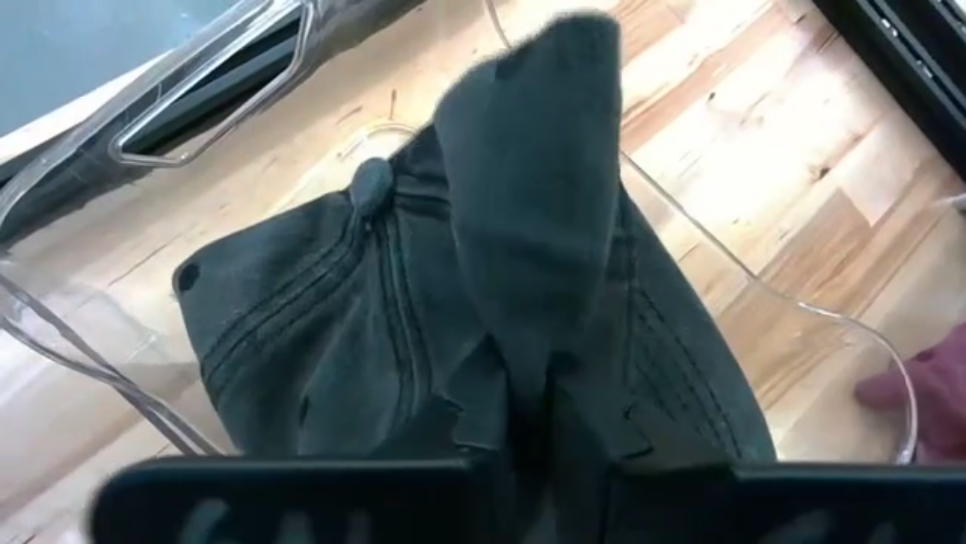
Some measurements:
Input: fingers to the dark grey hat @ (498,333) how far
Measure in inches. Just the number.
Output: 0.7
